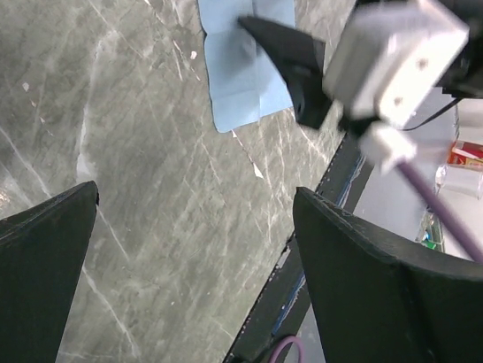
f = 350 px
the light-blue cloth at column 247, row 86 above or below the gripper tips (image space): Above
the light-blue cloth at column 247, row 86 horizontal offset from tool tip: Right 0.041 m
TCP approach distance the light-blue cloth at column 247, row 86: 0.173 m
